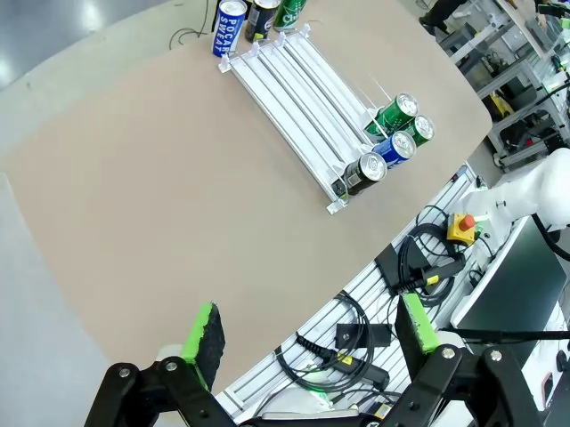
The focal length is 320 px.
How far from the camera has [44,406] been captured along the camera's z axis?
0.971m

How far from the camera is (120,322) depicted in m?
0.467

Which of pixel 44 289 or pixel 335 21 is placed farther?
pixel 44 289

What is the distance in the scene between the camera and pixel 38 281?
1.075 meters

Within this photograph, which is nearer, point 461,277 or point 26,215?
point 26,215

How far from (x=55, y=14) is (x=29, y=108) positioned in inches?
28.97

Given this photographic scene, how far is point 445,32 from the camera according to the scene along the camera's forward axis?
8.067 ft

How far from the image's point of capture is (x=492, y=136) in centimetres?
203.4

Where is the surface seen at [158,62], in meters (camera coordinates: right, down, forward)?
(-0.256, -0.315, 0.572)

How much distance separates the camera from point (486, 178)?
2040 mm

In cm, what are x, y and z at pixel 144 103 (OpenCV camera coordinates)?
(-26.6, -21.6, 54.9)

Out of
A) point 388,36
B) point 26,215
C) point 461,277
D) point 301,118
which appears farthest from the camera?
point 461,277

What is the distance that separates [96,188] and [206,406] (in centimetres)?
52.4

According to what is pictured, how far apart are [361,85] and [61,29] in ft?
6.113

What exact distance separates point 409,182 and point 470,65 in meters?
2.081

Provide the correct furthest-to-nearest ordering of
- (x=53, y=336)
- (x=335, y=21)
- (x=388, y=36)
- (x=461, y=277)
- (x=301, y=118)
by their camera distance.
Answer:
(x=53, y=336) → (x=461, y=277) → (x=388, y=36) → (x=335, y=21) → (x=301, y=118)

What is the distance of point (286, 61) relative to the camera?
65.1 centimetres

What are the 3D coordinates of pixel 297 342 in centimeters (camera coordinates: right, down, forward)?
(2.7, 28.0, 68.2)

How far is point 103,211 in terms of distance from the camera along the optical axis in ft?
1.617

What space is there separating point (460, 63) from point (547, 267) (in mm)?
1835

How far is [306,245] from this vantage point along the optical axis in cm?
58.8

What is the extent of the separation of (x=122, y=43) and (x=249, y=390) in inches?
71.18

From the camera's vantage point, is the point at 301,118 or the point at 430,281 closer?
the point at 301,118
